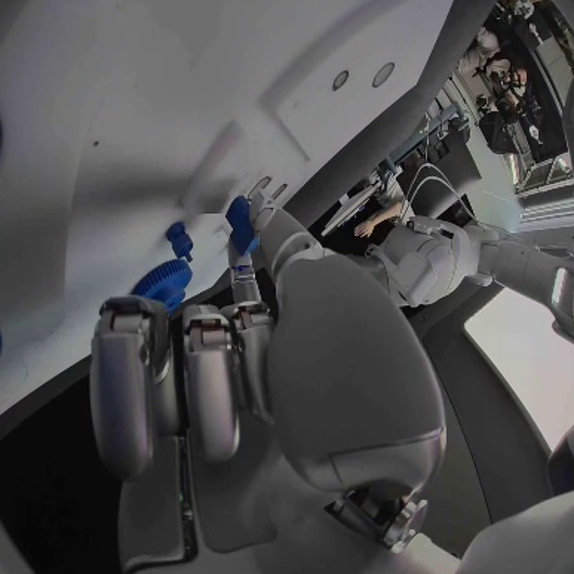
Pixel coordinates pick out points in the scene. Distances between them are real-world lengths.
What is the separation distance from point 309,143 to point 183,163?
0.099 meters

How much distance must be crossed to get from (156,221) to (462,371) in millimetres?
2454

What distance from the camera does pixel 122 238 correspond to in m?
0.083

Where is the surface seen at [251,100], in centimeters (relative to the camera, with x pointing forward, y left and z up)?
(7.8, 1.7, 7.0)

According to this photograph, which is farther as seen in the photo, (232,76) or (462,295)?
(462,295)

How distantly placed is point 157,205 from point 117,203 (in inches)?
0.97

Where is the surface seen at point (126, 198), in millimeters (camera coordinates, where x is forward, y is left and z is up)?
(68, 71, 31)

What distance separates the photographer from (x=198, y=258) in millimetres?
194

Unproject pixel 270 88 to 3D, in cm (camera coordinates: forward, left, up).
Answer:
(7.8, 0.8, 7.7)

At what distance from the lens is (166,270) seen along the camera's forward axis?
14.2 centimetres

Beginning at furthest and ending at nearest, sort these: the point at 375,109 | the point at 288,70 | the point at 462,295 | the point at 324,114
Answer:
the point at 462,295 > the point at 375,109 > the point at 324,114 > the point at 288,70

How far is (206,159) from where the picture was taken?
89 mm

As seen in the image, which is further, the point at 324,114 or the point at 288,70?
the point at 324,114

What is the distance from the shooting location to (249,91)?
72mm

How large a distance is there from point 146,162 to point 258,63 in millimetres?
56

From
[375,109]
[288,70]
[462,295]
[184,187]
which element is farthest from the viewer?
[462,295]

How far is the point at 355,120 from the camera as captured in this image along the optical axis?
157 mm

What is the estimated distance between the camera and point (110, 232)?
7.2 centimetres

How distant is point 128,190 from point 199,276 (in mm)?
184

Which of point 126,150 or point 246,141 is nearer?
point 126,150

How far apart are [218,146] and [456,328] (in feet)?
9.584

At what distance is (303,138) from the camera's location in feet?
0.421

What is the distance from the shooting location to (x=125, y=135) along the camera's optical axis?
47 mm
